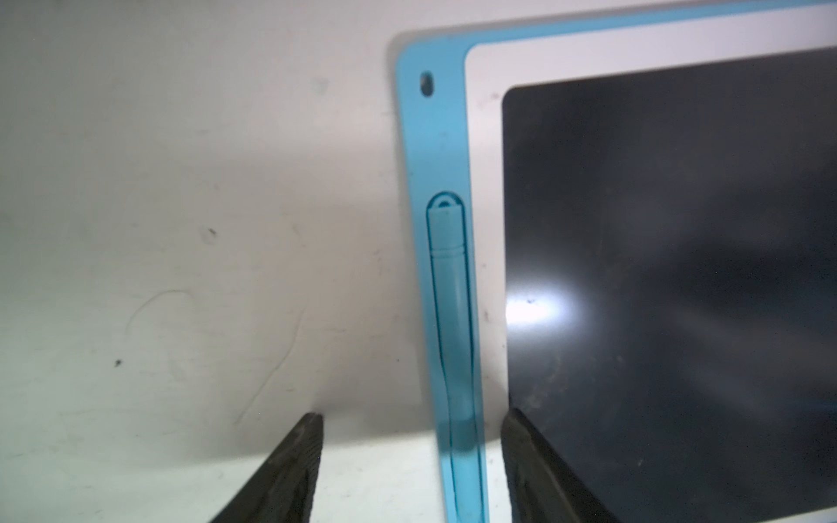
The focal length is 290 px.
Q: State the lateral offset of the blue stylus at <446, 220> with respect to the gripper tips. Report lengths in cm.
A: right 0.8
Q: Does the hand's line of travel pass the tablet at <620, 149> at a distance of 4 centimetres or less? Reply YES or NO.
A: NO
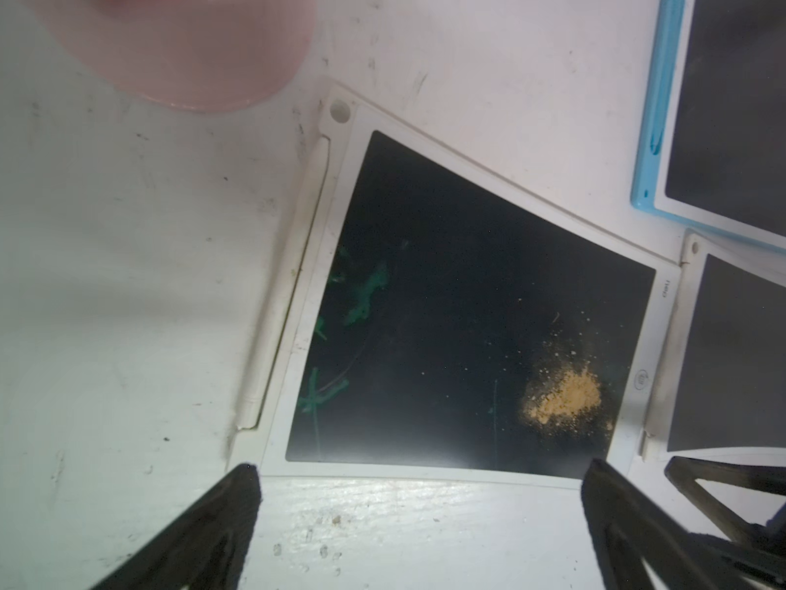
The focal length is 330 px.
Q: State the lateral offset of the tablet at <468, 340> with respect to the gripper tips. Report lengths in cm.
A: right 2.5
